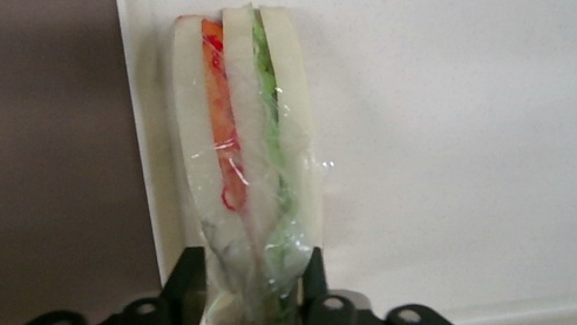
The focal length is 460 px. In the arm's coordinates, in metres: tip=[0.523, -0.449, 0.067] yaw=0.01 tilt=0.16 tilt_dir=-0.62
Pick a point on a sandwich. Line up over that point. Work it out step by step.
Sandwich: at (243, 173)
Spot straight below the gripper: (276, 265)
Gap right in the picture ≈ -0.011 m
Gap up in the picture ≈ 0.040 m
Picture right, in the arm's axes = (cos(yaw), sin(yaw)) = (cos(0.01), sin(0.01)) = (1.000, 0.010)
Picture up, in the arm's axes = (-sin(yaw), cos(yaw)) = (-0.010, 1.000)
Move = gap right × picture right + gap up × picture up = -0.011 × (1.000, 0.010) + 0.040 × (-0.010, 1.000) = (-0.011, 0.040) m
Goal = tip + move = (0.523, -0.449) + (-0.011, 0.040) = (0.512, -0.409) m
Distance to move = √((-0.011)² + 0.040²) = 0.041 m
Lined up already (within 0.02 m)? 0.041 ≥ 0.02, so no
